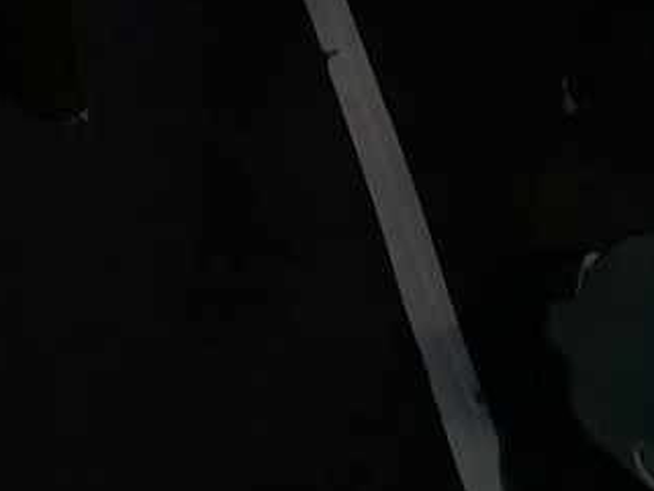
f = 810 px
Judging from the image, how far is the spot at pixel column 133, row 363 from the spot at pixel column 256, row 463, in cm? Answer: 6.5 centimetres
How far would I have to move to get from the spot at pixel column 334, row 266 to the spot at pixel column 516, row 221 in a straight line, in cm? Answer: 8.2 centimetres
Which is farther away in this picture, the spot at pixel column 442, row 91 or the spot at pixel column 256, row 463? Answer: The spot at pixel column 442, row 91
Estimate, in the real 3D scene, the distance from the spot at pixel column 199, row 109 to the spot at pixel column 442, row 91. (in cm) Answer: 11.2 centimetres
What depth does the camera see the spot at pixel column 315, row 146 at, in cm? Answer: 36.3 centimetres
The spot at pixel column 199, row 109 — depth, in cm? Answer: 36.6 centimetres
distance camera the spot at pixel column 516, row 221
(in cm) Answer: 36.2 centimetres
